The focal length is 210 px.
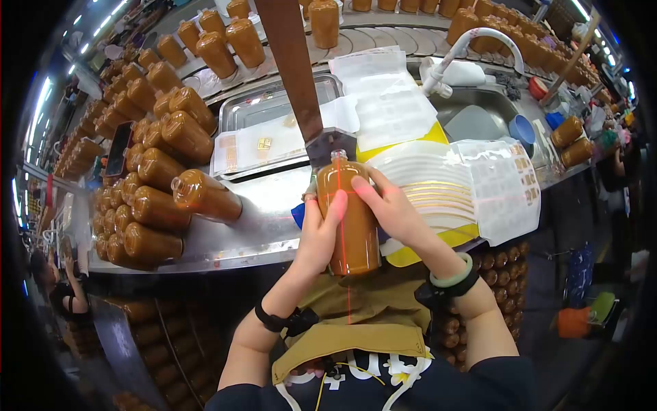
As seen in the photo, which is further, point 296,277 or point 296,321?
point 296,321

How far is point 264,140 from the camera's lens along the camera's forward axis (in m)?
0.489

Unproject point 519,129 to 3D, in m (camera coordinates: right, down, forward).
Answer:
(0.599, -0.225, 0.458)

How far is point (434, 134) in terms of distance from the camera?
468 mm

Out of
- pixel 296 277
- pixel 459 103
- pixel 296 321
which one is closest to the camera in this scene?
pixel 296 277

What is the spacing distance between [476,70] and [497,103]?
40.2cm

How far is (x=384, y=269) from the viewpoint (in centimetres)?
49.5

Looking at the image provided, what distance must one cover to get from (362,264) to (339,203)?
100 mm

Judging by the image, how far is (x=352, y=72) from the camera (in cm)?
49.5

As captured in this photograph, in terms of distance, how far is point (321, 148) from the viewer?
16.03 inches

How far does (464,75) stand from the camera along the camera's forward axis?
46.4 centimetres

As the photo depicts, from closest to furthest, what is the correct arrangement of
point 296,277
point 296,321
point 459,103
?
point 296,277 → point 296,321 → point 459,103

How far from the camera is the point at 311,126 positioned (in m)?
0.333

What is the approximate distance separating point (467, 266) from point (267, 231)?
15.50 inches

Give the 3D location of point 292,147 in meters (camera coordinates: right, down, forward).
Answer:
(-0.103, -0.122, 0.487)

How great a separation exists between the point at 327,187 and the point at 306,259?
110 mm

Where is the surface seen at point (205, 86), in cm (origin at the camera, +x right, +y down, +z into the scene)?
(-43.6, -37.6, 53.6)

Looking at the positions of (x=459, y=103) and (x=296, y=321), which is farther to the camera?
(x=459, y=103)

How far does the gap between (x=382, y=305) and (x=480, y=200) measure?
336 mm

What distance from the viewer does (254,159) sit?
477mm

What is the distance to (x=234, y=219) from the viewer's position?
17.79 inches

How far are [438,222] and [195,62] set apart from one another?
1.001 meters
